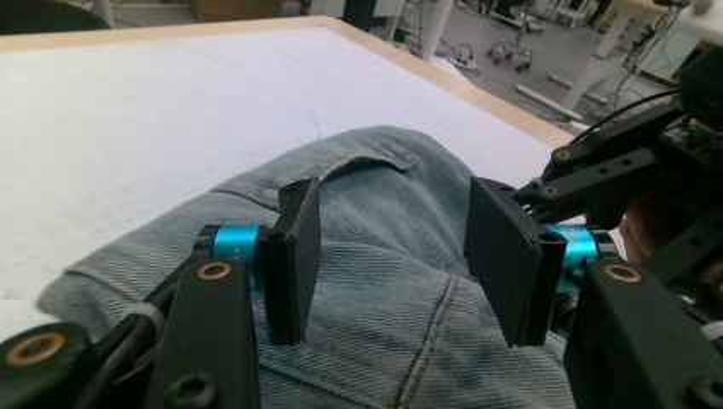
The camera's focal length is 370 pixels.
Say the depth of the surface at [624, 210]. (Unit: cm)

The surface at [624, 210] is at a depth of 16.6 cm.

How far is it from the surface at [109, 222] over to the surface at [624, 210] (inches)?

The direct distance between the surface at [109, 222] and the surface at [624, 210] works out to 9.6 in.

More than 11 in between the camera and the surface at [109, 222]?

no

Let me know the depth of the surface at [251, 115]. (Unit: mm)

The camera is separated from the surface at [251, 115] by 286 mm.

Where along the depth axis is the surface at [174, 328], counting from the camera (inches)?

In this image, the depth of the surface at [174, 328] is roughly 2.1 in.

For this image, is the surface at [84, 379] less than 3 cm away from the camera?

no

